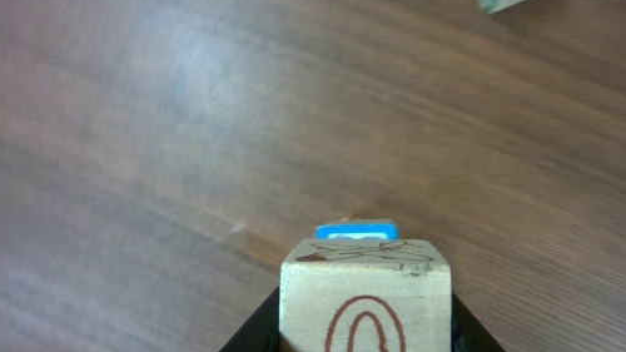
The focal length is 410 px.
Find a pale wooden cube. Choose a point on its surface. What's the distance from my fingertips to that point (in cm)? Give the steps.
Where the fingertips would meet: at (364, 307), depth ≈ 9.5 cm
Pale wooden cube: at (364, 288), depth ≈ 7.4 cm
Forward = object depth − fingertip depth = 7.4 − 9.5 = -2.1 cm
Right of the fingertips ≈ 0.0 cm
Down from the fingertips ≈ -1.1 cm
Total distance = √(forward² + right² + down²) = √((-2.1)² + 0.0² + (-1.1)²) = 2.4 cm
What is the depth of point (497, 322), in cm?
20.5
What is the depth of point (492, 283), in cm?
20.6
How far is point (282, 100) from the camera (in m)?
0.222
